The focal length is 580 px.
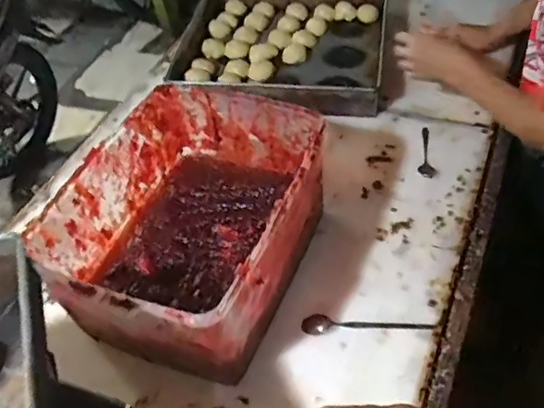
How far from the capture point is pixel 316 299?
0.81 m

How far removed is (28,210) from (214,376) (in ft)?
1.90

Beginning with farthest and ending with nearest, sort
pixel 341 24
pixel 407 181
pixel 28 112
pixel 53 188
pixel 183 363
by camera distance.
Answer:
pixel 28 112 → pixel 341 24 → pixel 53 188 → pixel 407 181 → pixel 183 363

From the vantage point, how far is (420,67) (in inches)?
38.26

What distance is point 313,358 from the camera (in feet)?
2.48

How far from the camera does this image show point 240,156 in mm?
956

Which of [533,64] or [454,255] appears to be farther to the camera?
[533,64]

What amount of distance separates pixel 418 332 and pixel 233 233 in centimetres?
29.8

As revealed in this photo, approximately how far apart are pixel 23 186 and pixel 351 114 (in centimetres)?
207.4

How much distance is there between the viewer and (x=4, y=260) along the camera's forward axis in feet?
2.00

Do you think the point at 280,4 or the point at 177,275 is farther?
the point at 280,4

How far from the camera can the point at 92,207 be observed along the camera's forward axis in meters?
0.83

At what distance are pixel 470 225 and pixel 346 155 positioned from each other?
250 millimetres

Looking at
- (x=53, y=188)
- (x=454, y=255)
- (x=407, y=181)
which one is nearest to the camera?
(x=454, y=255)

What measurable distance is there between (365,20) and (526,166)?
1.926ft

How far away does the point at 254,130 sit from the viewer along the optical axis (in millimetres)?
910

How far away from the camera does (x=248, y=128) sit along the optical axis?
2.990 feet

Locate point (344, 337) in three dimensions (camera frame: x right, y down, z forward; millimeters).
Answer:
(97, 179, 762)

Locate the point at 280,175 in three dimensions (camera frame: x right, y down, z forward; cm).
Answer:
(1.5, -4.7, 93.7)

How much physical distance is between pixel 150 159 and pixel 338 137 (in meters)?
0.35

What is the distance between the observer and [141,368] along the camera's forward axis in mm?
801

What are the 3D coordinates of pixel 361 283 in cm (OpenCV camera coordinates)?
(13.1, 11.7, 83.5)

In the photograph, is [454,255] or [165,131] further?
[165,131]
